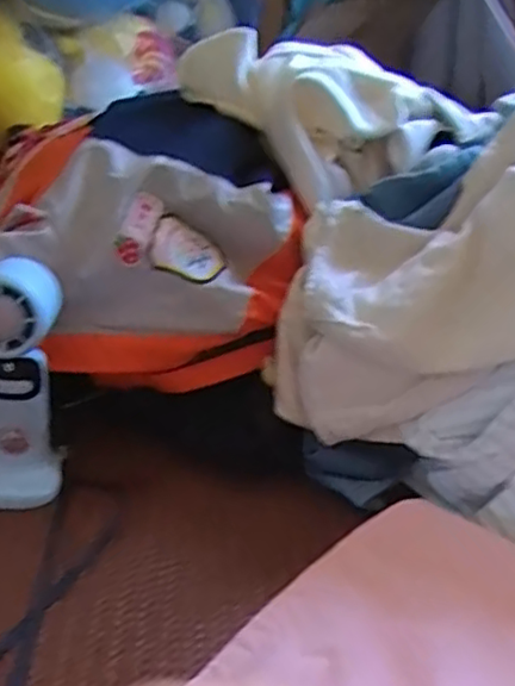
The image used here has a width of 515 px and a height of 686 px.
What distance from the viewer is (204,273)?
0.54 meters

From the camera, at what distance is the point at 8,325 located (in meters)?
0.47

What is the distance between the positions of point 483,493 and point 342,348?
0.14 metres

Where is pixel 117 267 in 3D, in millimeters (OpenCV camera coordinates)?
(-106, -57, 537)

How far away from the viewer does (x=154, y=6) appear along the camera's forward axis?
3.542ft

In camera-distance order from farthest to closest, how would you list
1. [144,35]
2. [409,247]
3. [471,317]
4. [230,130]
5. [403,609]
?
[144,35] > [230,130] > [409,247] > [471,317] > [403,609]

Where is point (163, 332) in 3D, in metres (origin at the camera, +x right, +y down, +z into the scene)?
(-0.072, -0.008, 0.550)

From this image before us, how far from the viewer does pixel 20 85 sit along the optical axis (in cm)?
92.4

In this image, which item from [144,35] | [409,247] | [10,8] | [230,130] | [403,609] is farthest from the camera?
[144,35]

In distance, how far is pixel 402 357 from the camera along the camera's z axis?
1.646 feet

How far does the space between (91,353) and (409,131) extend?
0.33 metres

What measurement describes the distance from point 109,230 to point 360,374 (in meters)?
0.22

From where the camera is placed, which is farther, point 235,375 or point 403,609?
point 235,375

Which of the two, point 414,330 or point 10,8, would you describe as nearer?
point 414,330

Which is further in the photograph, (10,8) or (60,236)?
(10,8)

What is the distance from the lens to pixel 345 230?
0.57 metres

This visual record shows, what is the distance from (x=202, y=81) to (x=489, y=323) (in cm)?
32.5

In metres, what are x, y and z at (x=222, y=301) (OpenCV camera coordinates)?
(-0.027, -0.031, 0.545)

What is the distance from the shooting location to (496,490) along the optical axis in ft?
1.65

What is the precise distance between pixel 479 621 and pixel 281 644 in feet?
0.39

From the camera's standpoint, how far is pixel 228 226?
21.88 inches

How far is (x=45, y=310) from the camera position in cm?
47.6

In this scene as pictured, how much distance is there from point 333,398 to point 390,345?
0.06 m
